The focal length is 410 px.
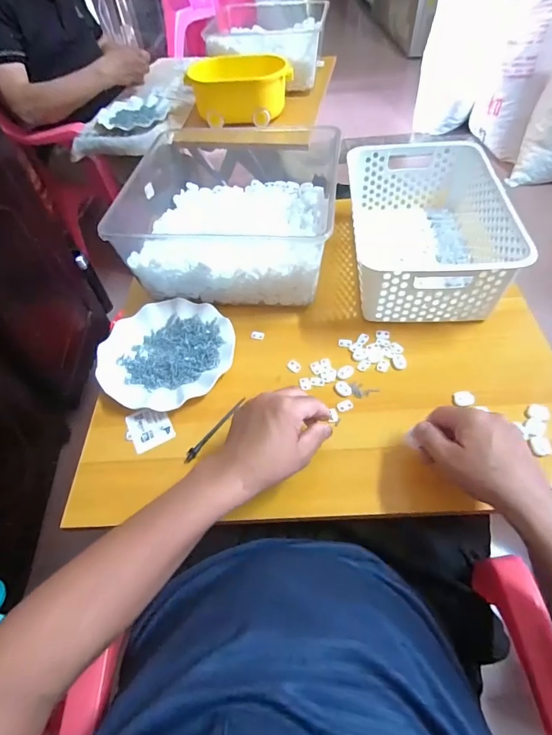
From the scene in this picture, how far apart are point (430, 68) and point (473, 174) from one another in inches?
65.36

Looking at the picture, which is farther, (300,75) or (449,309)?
(300,75)

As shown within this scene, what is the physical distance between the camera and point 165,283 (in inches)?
23.27

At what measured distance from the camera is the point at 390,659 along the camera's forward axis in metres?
0.28

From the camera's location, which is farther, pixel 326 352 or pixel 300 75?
pixel 300 75

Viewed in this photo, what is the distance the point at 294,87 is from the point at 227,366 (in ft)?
3.08

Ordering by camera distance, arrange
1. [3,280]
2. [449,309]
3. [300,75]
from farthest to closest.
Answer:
[300,75] > [3,280] > [449,309]

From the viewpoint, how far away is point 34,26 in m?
1.05

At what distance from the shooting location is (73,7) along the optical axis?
1.17 metres

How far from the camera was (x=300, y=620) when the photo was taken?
30.1 cm

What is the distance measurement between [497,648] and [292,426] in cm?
31.3

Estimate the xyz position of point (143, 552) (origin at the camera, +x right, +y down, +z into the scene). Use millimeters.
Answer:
(-106, 148, 325)

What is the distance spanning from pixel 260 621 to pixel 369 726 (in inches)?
3.73

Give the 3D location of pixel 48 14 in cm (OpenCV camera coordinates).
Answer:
(-60.0, -93.2, 107.1)

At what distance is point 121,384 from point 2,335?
1.482 ft

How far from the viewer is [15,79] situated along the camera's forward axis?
1.01 metres

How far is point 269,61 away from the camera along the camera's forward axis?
37.18 inches

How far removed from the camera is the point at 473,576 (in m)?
0.45

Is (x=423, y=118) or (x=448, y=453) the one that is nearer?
(x=448, y=453)

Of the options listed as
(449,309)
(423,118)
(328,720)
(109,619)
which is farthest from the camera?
(423,118)

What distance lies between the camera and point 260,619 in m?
0.31

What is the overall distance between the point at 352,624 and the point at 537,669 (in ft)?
0.58

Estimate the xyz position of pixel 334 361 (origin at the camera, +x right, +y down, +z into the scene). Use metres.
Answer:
(0.078, -0.008, 0.541)
